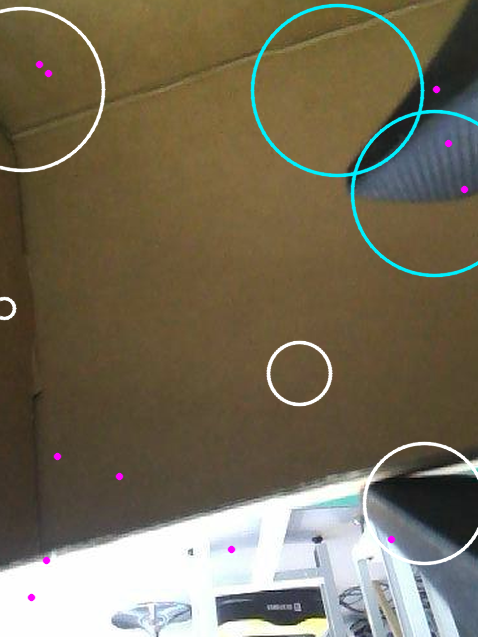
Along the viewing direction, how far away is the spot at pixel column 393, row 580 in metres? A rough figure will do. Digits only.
1.8
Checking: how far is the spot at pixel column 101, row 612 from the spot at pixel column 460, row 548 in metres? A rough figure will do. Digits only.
3.3
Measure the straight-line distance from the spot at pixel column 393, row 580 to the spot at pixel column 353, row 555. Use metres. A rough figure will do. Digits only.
1.0
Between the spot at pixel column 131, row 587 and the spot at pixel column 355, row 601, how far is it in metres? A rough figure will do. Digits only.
1.0
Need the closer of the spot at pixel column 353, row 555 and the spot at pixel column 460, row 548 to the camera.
spot at pixel column 460, row 548
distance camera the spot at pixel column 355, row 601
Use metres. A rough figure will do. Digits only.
2.9
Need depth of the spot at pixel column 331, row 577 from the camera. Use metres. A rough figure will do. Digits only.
2.6
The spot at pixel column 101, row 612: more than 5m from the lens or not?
No
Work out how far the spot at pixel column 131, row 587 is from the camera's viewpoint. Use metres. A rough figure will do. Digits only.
2.8
